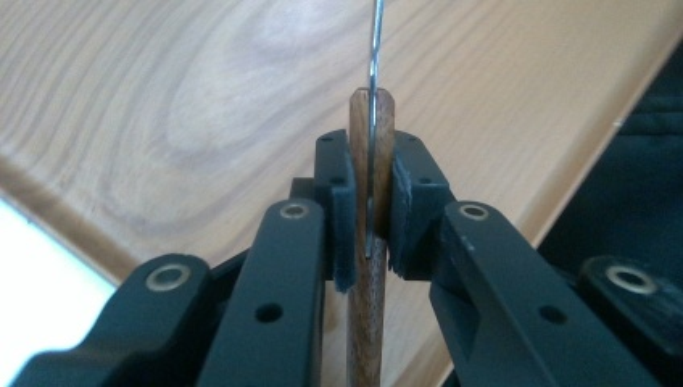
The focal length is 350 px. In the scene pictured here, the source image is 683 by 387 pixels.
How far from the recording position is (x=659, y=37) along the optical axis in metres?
0.182

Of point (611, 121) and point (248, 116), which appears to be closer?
point (248, 116)

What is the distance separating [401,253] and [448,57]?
113 millimetres

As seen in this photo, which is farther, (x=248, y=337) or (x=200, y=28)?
(x=200, y=28)

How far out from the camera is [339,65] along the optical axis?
149mm

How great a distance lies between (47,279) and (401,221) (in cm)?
13.0

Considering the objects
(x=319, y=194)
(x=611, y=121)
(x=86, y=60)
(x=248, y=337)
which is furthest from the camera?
(x=611, y=121)

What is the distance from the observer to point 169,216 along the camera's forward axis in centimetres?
13.1

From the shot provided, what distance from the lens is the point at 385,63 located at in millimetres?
153

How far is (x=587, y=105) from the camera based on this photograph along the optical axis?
0.571 feet

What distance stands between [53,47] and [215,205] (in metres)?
0.081

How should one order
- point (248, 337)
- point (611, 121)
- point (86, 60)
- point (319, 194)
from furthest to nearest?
1. point (611, 121)
2. point (86, 60)
3. point (319, 194)
4. point (248, 337)

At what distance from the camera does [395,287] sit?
0.485ft

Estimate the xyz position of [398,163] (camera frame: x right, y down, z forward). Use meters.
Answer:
(0.015, -0.007, 0.088)

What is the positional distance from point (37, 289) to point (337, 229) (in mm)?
120

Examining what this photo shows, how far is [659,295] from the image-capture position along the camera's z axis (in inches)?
2.26

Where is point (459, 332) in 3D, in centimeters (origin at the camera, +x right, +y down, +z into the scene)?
(2.4, 2.8, 6.9)

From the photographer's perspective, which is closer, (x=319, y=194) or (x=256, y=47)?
(x=319, y=194)

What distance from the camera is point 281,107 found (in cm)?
14.2

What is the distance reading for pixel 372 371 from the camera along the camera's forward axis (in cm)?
10.3

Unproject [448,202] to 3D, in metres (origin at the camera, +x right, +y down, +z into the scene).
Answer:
(0.025, 0.002, 0.080)

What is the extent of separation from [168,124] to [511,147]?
0.150 metres

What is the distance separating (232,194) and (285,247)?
7.8 centimetres
